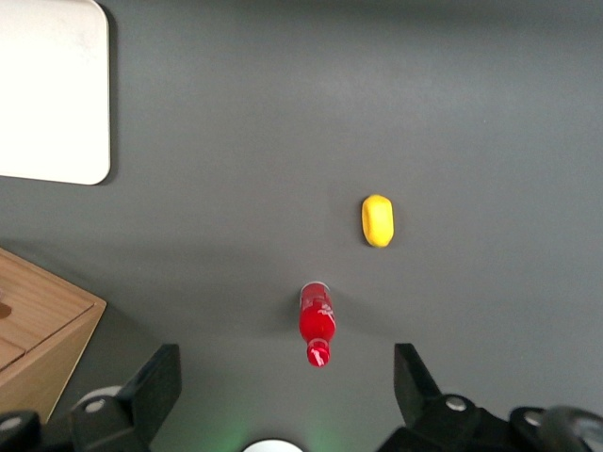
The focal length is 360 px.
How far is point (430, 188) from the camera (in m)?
0.59
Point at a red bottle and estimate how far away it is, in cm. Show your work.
Location: (317, 320)
Endpoints: (300, 324), (334, 324)
Size in pixels = 334 − 300 = 34 px
Real size ≈ 4.8 cm
Distance from the camera = focal length × real size ÷ size in pixels = 360 × 4.8 ÷ 34 = 50.8 cm
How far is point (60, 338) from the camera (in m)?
0.50
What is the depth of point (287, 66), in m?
0.54
